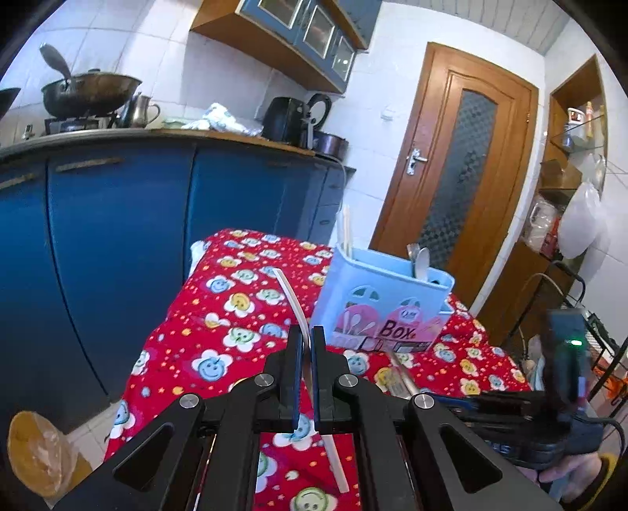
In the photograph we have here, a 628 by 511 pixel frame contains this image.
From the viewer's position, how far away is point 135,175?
0.398 meters

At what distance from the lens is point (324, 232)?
1.591m

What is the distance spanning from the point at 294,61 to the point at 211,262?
1241 millimetres

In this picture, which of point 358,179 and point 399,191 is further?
point 358,179

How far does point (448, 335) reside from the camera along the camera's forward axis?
0.387 metres

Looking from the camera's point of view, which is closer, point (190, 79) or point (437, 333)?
point (437, 333)

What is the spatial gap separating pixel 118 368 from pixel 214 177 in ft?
2.162

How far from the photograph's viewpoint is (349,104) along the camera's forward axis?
1.401 m

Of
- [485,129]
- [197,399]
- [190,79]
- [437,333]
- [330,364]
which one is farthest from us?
[485,129]

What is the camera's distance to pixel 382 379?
249 mm

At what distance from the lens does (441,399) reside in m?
0.184

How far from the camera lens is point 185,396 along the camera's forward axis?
6.4 centimetres

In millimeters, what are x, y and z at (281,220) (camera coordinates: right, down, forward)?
(-121, -215, 1051)

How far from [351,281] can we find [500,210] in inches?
60.81

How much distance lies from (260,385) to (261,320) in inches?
9.22

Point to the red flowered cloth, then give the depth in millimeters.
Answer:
(220,315), 286 millimeters

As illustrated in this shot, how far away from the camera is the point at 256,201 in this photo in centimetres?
83.6

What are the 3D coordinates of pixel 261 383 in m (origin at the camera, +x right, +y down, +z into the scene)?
(-0.016, 0.040, 0.076)
